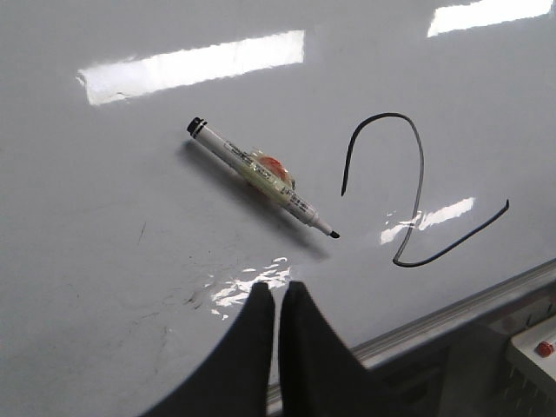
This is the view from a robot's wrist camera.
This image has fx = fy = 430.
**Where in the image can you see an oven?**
No oven in view, so I can't say.

**Find a whiteboard. Give the pixel, then the depth in cm.**
column 104, row 261, 27.9 centimetres

